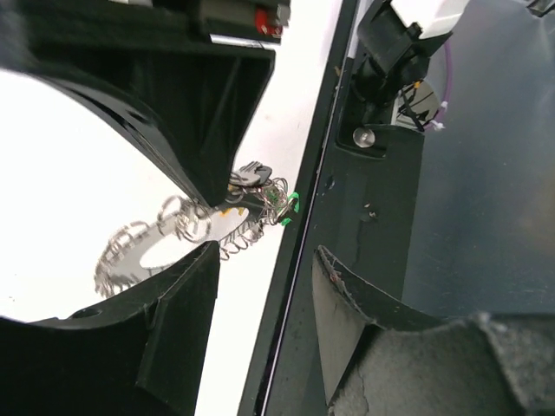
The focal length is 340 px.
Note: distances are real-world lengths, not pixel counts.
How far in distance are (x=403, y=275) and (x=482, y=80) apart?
1.108ft

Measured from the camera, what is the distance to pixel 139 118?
10.9 centimetres

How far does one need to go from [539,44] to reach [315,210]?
1.587 ft

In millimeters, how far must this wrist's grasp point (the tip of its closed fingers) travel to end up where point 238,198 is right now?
58

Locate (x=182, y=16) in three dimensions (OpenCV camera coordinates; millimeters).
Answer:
(-28, -58, 101)

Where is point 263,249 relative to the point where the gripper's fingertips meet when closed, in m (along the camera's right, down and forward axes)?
(-0.010, 0.028, 0.261)

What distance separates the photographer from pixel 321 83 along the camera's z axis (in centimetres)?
48.1

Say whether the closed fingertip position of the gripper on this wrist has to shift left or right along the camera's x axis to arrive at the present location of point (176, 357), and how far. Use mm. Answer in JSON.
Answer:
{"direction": "left", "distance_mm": 21}

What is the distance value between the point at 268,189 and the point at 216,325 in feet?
0.74

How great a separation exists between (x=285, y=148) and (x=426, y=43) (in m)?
0.20

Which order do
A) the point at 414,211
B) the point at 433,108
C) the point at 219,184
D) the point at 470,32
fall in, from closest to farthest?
the point at 219,184
the point at 414,211
the point at 433,108
the point at 470,32

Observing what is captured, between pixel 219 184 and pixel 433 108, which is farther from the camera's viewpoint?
pixel 433 108

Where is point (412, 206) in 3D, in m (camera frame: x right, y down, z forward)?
(0.180, -0.007, 0.449)

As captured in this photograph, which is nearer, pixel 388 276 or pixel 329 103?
pixel 388 276

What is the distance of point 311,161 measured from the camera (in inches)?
17.67

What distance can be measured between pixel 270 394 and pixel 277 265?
0.463ft

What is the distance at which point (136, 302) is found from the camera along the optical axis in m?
0.08

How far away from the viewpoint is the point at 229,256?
395 mm

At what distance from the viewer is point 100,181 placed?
40.4cm

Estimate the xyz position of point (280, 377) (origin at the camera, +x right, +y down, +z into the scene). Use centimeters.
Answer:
(0.5, 18.2, 37.4)

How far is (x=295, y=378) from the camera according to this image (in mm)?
374

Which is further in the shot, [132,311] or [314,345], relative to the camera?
[314,345]

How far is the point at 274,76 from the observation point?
47.3 cm

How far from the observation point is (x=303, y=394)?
371 millimetres

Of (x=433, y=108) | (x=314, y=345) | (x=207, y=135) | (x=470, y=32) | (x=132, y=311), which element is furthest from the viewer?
(x=470, y=32)

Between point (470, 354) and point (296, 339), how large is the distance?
1.238 feet

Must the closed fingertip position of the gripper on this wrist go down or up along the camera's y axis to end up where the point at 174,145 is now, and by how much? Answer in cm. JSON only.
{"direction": "up", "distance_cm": 4.2}
